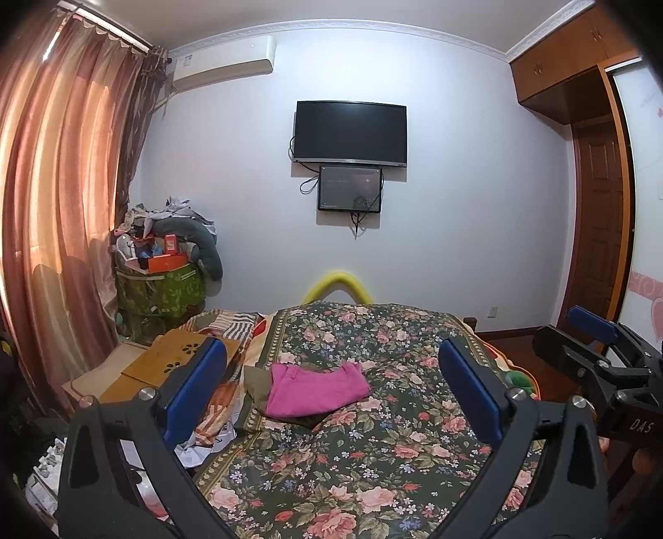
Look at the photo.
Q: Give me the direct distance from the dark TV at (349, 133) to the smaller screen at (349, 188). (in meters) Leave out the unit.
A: 0.372
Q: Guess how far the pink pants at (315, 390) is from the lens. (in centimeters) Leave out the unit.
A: 57.7
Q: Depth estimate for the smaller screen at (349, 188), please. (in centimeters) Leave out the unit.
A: 154.0
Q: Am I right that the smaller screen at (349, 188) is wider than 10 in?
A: yep
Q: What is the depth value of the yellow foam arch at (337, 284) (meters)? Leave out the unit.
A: 1.737
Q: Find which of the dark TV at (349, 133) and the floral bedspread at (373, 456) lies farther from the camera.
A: dark TV
